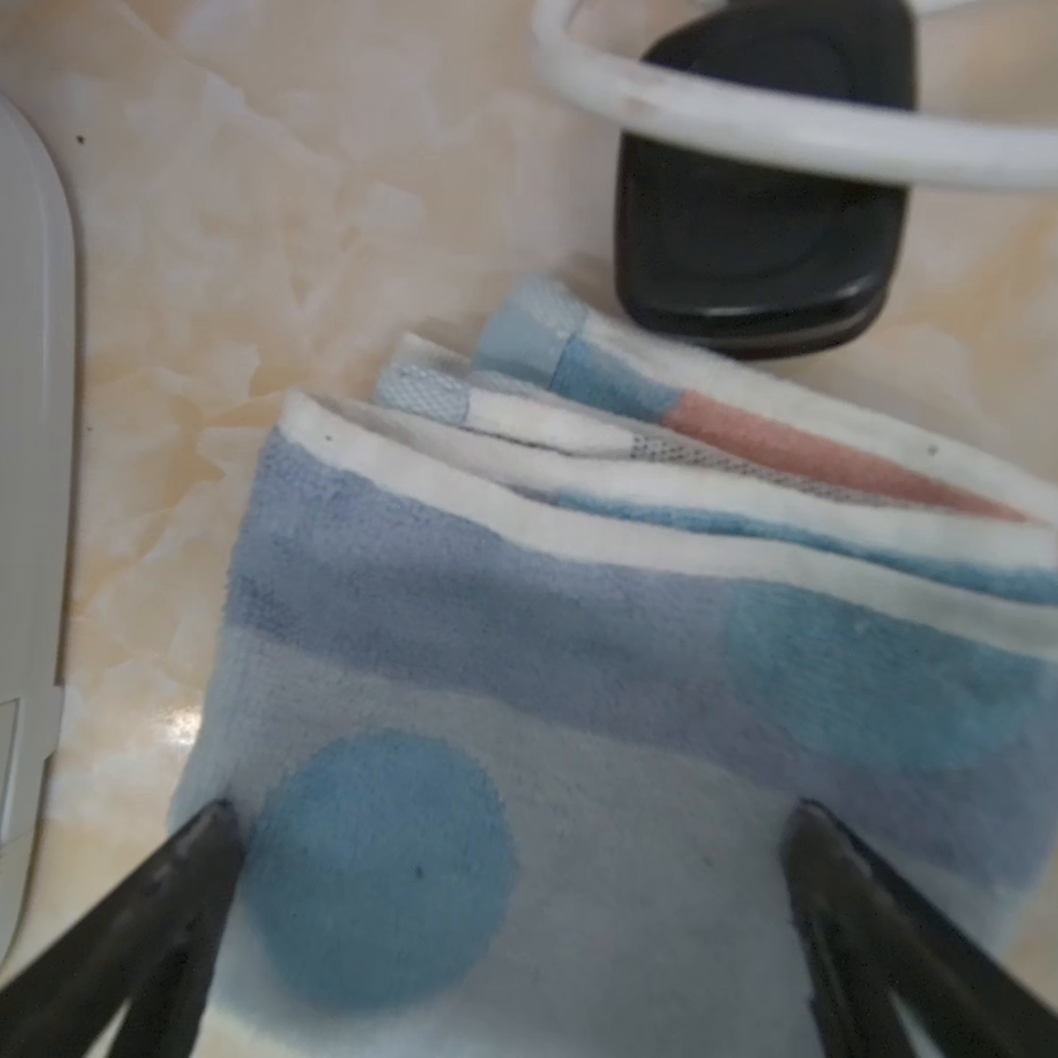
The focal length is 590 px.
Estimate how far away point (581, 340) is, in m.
0.11
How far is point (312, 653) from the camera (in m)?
0.10
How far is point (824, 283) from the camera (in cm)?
8.8
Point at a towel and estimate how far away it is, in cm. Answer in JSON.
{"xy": [557, 655], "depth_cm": 9.9}
